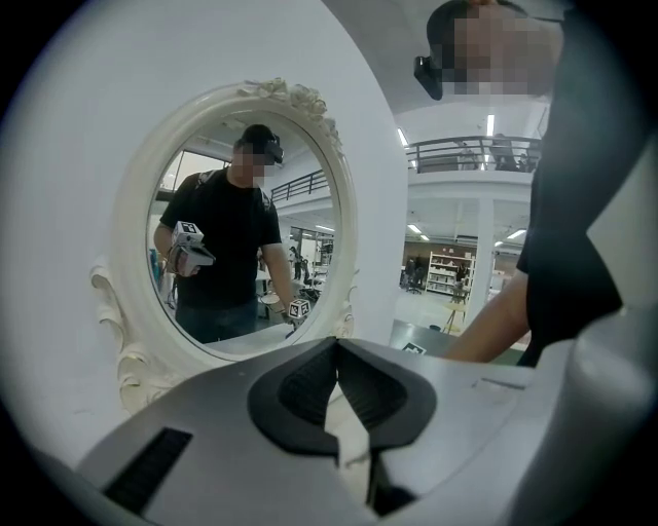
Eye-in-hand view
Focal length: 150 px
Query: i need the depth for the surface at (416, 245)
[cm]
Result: The surface at (416, 245) appears at a camera distance of 537cm.
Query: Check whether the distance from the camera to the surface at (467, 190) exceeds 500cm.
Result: no
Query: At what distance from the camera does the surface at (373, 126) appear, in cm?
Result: Measured from the camera, the surface at (373, 126) is 55cm away.
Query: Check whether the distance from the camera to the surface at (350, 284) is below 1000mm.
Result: yes
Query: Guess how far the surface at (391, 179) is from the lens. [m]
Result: The estimated depth of the surface at (391, 179) from the camera is 0.76m.
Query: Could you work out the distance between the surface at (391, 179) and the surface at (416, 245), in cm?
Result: The direct distance between the surface at (391, 179) and the surface at (416, 245) works out to 543cm.
